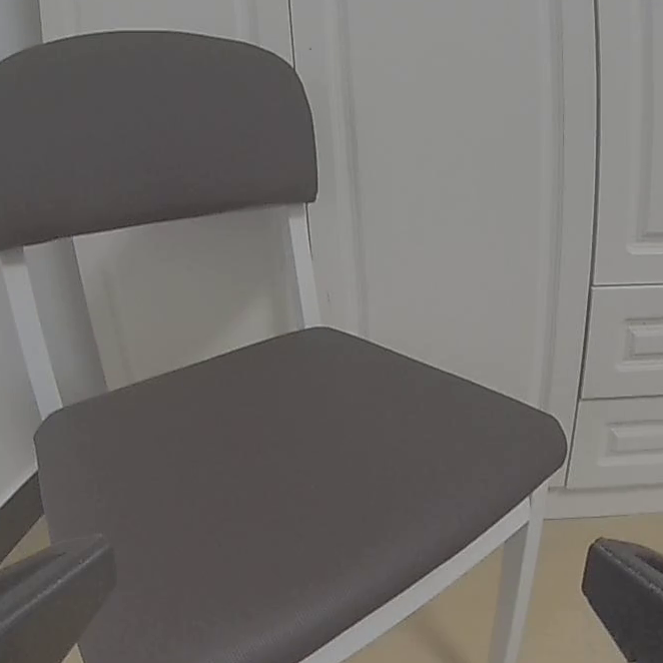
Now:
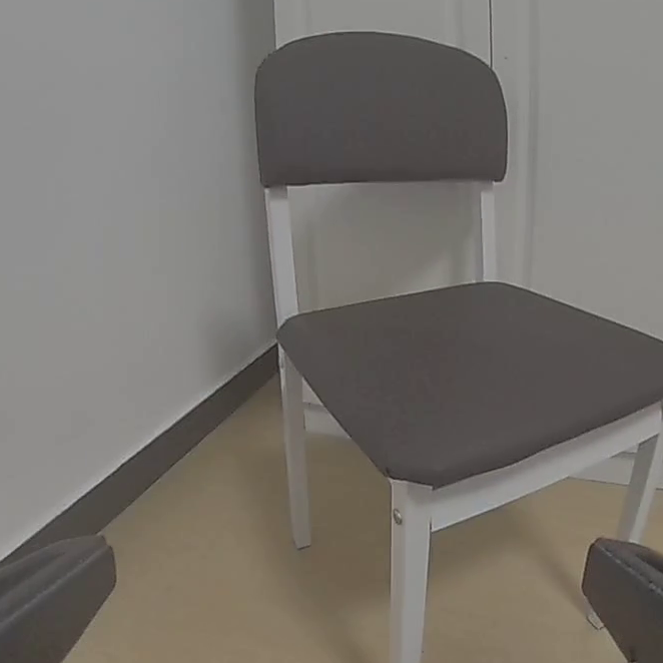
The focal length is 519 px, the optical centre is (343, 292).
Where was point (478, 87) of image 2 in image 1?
[270, 89]
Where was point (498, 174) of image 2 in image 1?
[307, 194]
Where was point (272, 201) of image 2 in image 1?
[7, 268]
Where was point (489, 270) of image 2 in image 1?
[310, 314]
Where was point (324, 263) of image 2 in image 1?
[128, 321]
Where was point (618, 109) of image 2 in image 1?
[452, 101]
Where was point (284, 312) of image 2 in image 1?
[45, 407]
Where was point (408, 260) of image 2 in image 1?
[222, 304]
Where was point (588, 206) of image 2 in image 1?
[426, 221]
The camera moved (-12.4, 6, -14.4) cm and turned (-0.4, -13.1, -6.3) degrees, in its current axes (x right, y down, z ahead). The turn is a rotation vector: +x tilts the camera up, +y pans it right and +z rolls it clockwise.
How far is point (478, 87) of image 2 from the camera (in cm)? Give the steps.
Match in image 1: (270, 89)
Lens distortion: too large to triangulate
Depth ≈ 72.9 cm
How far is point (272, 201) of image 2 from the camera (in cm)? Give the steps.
Match in image 1: (7, 268)
Lens distortion: too large to triangulate
Depth ≈ 66.0 cm
